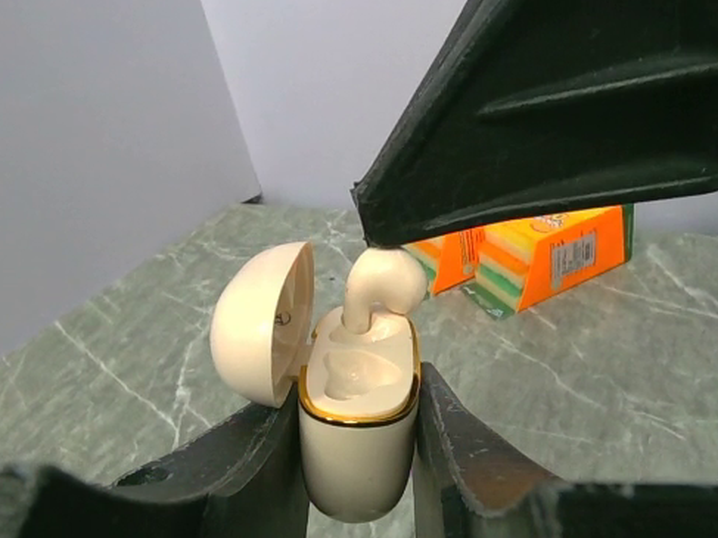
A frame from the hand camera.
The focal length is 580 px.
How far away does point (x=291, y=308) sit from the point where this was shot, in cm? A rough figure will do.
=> It's 11 cm away.
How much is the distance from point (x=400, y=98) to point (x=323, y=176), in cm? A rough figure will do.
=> Roughly 19 cm.
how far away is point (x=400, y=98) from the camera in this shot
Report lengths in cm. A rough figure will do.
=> I'd say 73 cm.
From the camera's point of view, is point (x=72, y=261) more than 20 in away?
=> Yes.
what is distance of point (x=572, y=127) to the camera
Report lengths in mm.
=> 119 mm, roughly.
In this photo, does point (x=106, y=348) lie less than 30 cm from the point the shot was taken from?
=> No.
